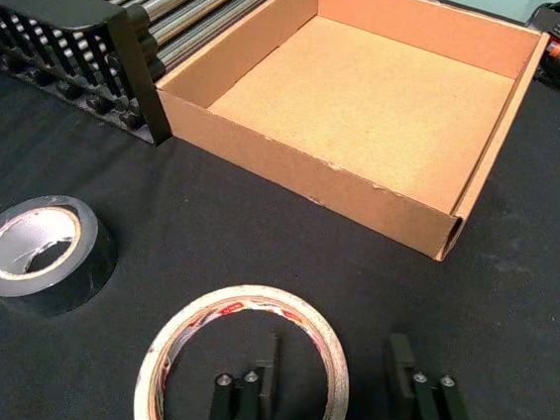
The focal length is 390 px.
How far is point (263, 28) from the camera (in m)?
0.303
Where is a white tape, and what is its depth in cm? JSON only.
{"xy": [165, 357], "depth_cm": 17.8}
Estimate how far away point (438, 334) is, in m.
0.192
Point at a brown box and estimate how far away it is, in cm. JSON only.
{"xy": [368, 106], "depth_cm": 28.8}
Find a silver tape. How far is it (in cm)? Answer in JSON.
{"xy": [59, 275], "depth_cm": 18.1}
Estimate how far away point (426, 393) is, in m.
0.151
